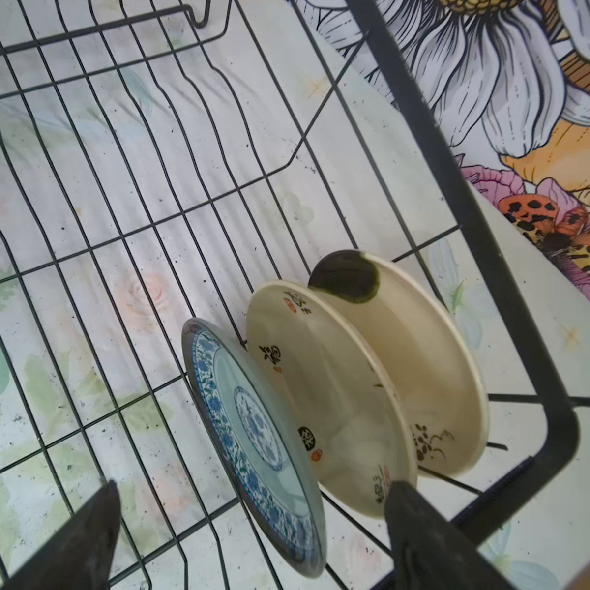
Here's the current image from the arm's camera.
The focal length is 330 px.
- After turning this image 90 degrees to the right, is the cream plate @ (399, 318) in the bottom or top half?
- bottom
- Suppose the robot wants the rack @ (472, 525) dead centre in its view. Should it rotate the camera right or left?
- right
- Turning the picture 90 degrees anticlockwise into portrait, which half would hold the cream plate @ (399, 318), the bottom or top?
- top
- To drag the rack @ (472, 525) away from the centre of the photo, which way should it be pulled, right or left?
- right
